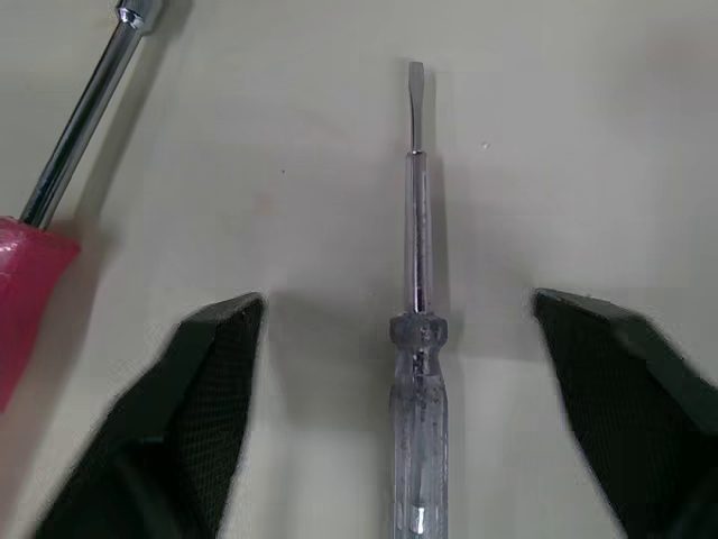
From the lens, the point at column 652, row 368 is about 6.5 cm away.
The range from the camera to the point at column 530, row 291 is 10.2 cm.
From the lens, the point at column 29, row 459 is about 10.0 cm away.
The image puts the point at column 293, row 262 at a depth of 10.5 cm.
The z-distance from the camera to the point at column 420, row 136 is 10.8 cm.
